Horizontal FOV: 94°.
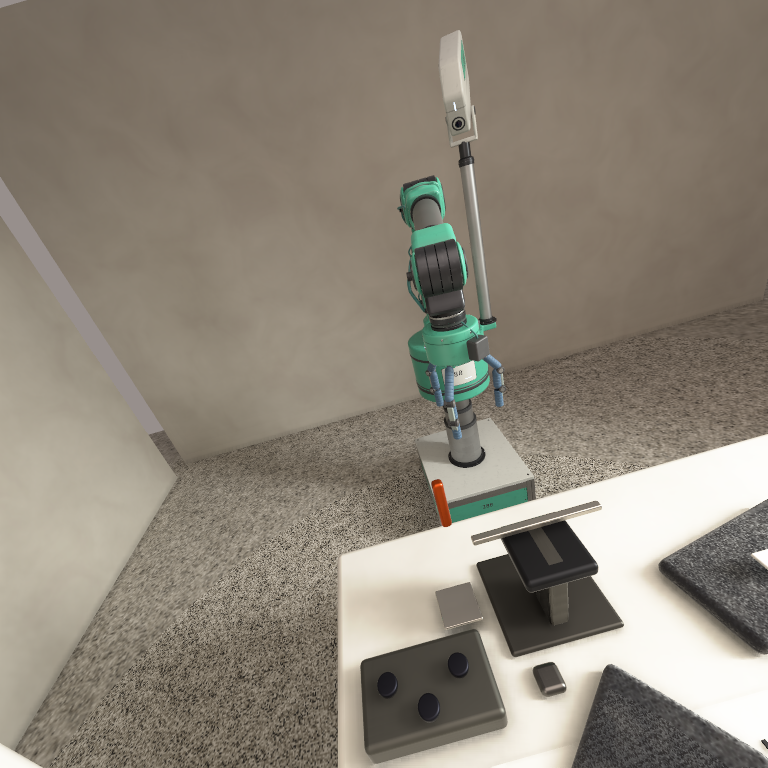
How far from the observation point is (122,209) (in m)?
2.356

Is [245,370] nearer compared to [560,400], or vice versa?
[560,400]

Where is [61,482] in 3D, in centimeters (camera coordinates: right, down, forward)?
(-184.2, 56.3, 204.7)

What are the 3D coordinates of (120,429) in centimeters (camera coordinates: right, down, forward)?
(-190.6, 32.9, 259.3)

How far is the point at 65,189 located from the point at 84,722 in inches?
113.50

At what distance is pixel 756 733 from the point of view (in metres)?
0.569

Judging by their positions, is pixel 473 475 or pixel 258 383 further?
pixel 258 383

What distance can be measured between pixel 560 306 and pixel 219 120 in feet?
9.198

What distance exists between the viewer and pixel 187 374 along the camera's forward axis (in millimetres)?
2886

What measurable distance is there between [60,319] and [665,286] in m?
4.590

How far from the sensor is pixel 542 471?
212.2 centimetres

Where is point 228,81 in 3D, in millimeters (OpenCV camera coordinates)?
(-930, -1809, 2144)

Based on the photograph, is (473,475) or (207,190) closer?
(473,475)

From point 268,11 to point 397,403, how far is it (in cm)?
269.8

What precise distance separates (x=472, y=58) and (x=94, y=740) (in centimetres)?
397.6

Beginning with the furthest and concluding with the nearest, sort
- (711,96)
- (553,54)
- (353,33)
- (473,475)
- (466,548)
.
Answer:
(711,96), (553,54), (353,33), (473,475), (466,548)

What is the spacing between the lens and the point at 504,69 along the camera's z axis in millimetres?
2277

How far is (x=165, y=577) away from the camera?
7.007 ft

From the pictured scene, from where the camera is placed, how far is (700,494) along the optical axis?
0.949 meters

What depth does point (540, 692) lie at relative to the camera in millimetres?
681

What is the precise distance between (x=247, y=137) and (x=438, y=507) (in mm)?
2559

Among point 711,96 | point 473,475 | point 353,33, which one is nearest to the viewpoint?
point 473,475

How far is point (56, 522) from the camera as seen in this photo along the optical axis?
195.6cm
